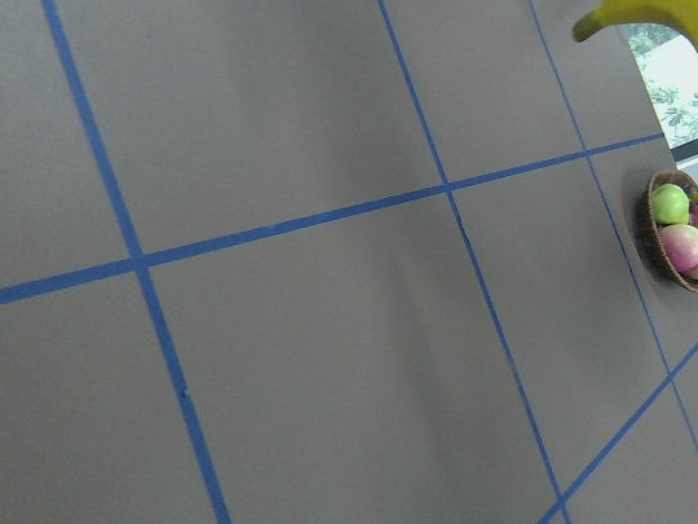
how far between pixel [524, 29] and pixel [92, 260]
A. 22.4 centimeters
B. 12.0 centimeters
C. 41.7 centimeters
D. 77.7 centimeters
D
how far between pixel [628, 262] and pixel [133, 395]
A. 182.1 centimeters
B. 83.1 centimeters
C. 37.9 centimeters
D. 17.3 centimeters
B
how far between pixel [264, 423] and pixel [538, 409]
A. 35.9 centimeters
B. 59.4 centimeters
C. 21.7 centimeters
A
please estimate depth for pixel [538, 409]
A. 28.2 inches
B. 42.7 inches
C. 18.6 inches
A
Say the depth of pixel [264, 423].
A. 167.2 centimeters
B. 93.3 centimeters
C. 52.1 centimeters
C
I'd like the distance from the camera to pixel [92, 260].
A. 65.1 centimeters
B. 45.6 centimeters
B
